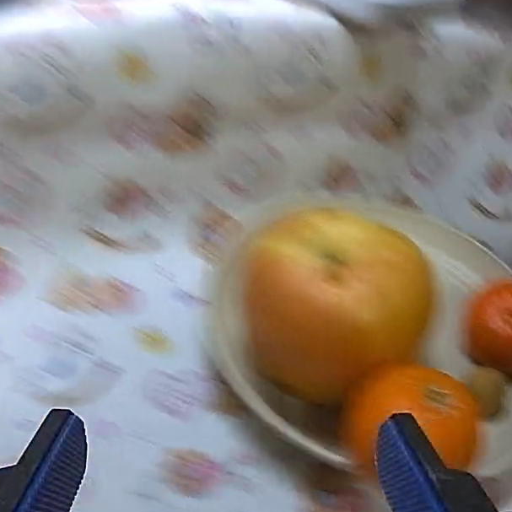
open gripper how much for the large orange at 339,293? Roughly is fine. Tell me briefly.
Maybe 76mm.

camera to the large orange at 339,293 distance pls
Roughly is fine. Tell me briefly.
About 184mm from the camera.

